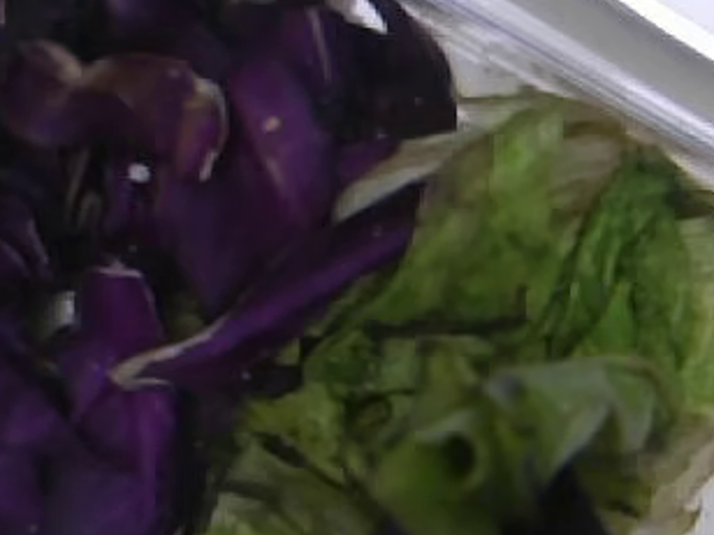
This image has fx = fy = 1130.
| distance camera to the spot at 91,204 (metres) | 0.197 |
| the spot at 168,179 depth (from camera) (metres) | 0.192 |
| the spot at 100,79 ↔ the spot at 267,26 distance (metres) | 0.027 |
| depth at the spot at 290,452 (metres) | 0.203 |
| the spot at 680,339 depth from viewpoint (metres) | 0.182 |
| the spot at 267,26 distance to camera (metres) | 0.184 |
